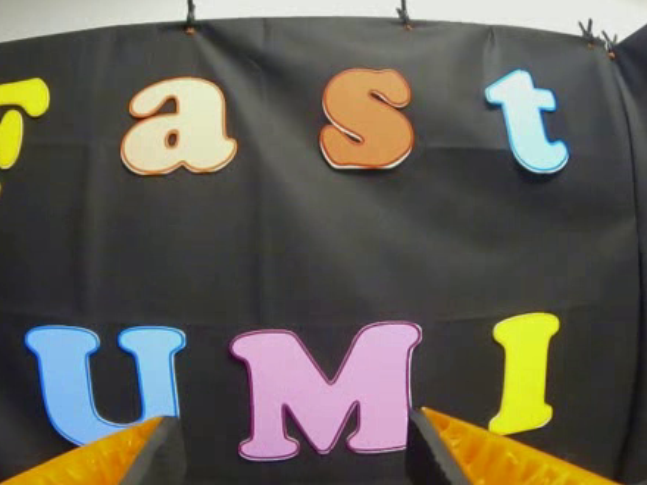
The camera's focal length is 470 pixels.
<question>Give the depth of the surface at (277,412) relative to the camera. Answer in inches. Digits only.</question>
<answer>29.6</answer>
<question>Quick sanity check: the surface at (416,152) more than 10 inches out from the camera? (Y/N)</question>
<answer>Y</answer>
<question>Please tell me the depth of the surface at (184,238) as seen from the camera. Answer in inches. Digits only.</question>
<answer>30.0</answer>
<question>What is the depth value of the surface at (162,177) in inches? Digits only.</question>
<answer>30.1</answer>
